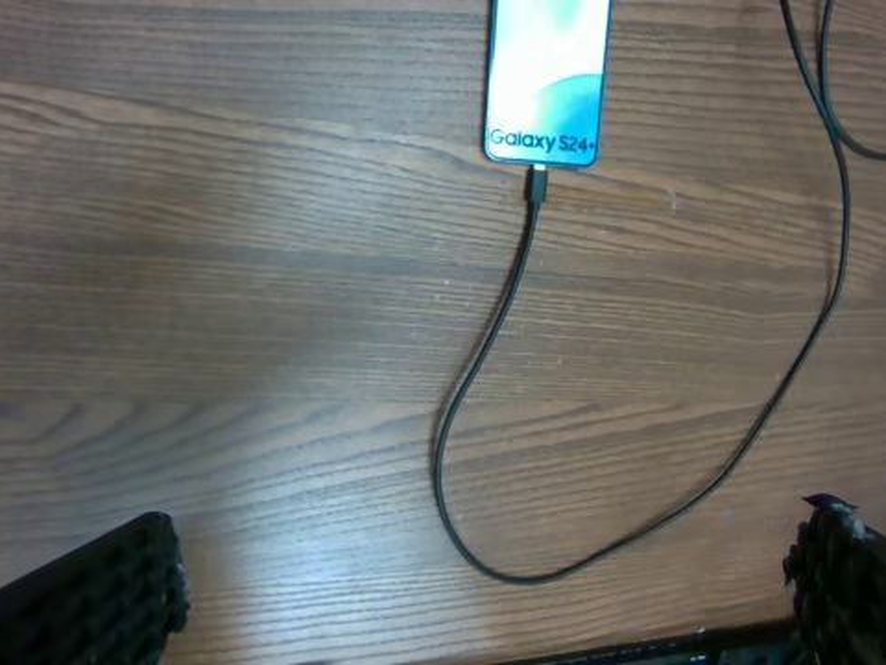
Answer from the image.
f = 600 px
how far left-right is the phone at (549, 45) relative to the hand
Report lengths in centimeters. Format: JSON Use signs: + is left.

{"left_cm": -4.7}

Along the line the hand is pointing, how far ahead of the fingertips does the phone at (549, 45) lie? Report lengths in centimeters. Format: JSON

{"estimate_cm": 32.6}

